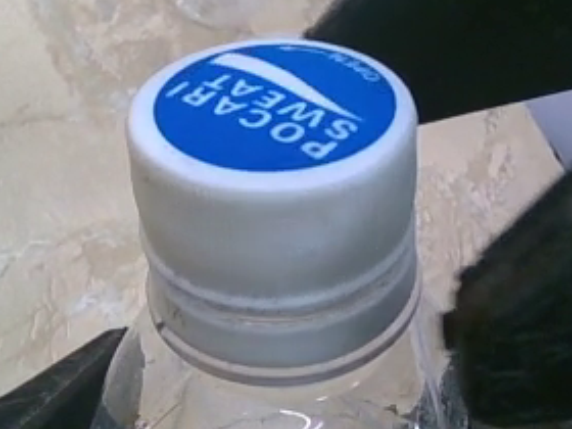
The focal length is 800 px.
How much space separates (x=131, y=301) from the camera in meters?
0.37

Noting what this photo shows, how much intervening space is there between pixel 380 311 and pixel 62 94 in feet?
1.09

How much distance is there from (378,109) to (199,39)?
39.7 centimetres

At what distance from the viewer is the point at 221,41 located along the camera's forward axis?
475 mm

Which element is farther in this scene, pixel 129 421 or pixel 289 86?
pixel 129 421

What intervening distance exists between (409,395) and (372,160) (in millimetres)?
37

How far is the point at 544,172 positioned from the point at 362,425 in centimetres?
60.7

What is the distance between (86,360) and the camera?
128 millimetres

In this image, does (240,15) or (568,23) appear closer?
(568,23)

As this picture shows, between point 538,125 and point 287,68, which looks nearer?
point 287,68

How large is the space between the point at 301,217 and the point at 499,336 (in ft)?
0.08

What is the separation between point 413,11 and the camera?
0.316 ft

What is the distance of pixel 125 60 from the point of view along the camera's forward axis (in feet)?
1.39

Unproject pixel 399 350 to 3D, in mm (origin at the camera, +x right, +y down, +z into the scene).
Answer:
(14, 17, 96)

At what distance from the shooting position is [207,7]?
46.7cm

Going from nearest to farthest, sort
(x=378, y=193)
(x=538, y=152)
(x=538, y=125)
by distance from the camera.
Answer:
(x=378, y=193) → (x=538, y=152) → (x=538, y=125)

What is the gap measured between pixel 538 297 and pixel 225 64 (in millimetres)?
46

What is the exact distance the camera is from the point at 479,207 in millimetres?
579

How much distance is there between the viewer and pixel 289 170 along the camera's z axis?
0.07 meters

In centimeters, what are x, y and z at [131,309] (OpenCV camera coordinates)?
(-7.0, 4.4, 37.2)

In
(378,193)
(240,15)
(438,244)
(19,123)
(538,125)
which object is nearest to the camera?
(378,193)

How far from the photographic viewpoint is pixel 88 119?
396 mm

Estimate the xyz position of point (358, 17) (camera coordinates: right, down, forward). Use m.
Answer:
(0.009, -0.024, 0.096)
